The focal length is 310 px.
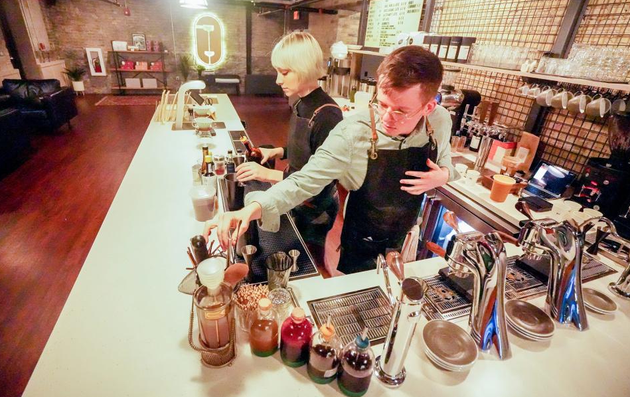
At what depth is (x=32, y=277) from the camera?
2511 mm

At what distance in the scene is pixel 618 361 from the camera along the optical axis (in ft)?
3.30

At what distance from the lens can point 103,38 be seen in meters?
9.06

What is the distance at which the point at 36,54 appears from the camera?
7588 mm

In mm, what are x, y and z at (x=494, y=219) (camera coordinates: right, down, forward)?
(1195, 139, 2073)

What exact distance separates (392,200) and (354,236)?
280 millimetres

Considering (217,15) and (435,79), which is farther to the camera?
(217,15)

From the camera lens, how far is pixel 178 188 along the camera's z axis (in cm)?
192

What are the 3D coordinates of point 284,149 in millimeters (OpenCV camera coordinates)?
(-218, -355, 2231)

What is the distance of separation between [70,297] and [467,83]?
3647 millimetres

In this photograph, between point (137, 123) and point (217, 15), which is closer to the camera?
point (137, 123)

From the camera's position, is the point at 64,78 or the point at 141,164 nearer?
the point at 141,164

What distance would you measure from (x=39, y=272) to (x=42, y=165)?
2.82 m

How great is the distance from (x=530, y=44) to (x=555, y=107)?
66cm

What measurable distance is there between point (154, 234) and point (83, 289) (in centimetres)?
38

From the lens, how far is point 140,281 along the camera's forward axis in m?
1.19

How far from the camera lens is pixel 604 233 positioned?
56.2 inches

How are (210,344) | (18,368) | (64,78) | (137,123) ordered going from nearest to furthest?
(210,344) < (18,368) < (137,123) < (64,78)

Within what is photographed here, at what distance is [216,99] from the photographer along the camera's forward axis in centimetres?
479

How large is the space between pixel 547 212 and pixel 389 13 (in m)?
3.14

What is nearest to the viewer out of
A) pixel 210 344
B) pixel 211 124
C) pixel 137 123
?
pixel 210 344

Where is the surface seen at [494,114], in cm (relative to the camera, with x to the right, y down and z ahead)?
(168, -78, 290)

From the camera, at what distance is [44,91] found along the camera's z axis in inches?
230
